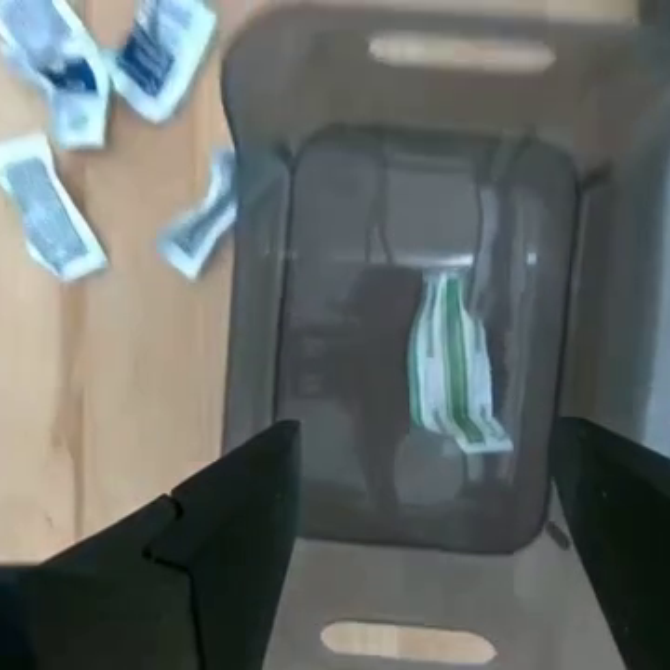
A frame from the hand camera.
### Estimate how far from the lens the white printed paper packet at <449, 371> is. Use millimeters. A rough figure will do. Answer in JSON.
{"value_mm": 249}

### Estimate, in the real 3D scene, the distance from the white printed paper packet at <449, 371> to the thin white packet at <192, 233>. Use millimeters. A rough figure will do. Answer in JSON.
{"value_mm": 121}

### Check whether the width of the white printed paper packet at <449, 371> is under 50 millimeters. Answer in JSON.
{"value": true}

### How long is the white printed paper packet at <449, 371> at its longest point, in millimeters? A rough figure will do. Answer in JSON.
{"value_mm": 73}

